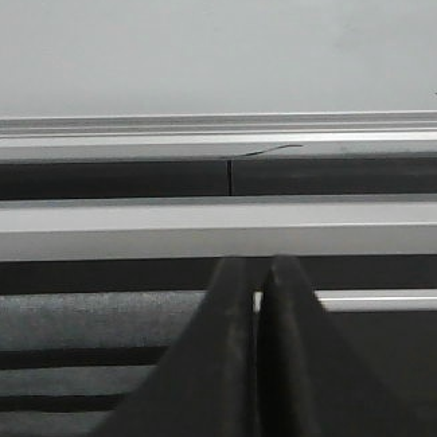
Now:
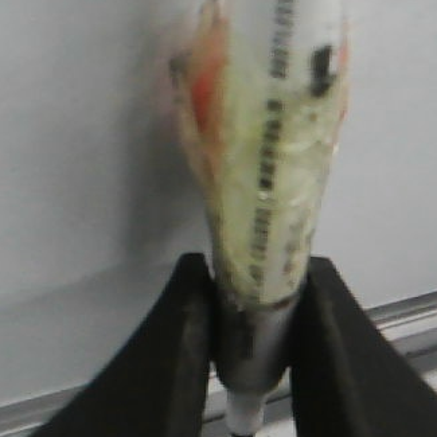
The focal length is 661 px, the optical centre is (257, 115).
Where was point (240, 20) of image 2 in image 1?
out of view
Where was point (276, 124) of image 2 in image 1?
out of view
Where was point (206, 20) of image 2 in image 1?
out of view
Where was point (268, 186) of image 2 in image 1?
out of view
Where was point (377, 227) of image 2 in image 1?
out of view
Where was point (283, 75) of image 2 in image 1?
out of view
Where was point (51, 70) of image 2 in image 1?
out of view
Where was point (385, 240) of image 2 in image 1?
out of view
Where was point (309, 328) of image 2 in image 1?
on the gripper
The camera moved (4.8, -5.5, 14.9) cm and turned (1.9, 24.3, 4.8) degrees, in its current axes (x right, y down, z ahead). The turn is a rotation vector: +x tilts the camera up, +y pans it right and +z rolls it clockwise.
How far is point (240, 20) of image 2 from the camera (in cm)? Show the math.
Match in image 1: out of view, so can't triangulate
Estimated depth ≈ 7.8 cm
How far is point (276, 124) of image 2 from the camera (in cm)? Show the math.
Match in image 1: out of view, so can't triangulate
Estimated depth ≈ 8.3 cm
